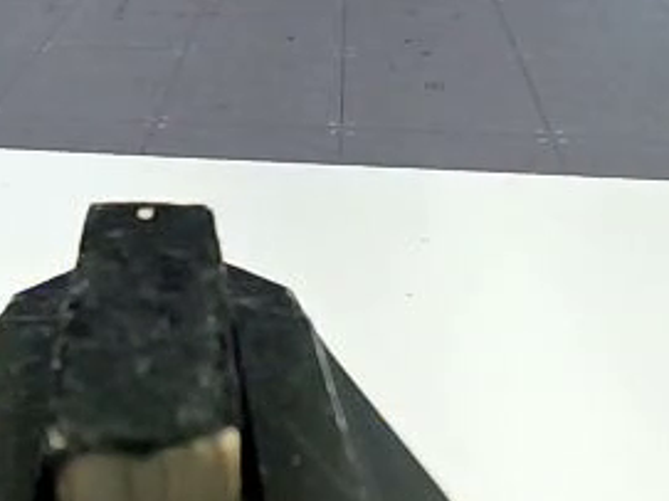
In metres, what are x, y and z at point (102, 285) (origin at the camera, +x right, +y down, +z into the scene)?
(-0.023, 0.004, 0.072)

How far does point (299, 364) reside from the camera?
0.074 m

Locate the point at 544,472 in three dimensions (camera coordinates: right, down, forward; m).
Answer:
(0.071, 0.078, 0.289)

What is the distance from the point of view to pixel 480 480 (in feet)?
0.928

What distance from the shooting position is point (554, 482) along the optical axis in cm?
28.6

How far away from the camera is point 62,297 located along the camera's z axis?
0.263ft

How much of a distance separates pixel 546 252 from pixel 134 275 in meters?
0.333

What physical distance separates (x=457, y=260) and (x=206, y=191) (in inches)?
5.30

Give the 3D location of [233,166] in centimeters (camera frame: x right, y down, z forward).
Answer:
(-5.7, -4.8, 42.6)

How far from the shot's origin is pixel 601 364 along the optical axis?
1.094 ft

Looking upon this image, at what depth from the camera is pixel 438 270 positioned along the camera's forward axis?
1.215 feet

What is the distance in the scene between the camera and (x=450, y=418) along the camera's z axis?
0.303 m

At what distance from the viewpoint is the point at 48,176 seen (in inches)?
16.15

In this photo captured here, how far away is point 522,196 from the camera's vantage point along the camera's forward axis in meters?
0.421
